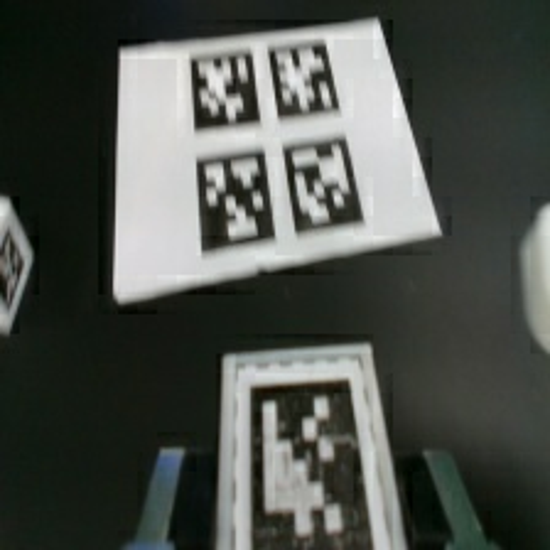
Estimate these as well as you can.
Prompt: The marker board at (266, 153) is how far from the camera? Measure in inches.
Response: 10.8

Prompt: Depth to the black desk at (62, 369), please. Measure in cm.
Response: 21.3

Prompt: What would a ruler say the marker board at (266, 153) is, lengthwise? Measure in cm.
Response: 21.1

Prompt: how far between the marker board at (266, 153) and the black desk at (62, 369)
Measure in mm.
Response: 147

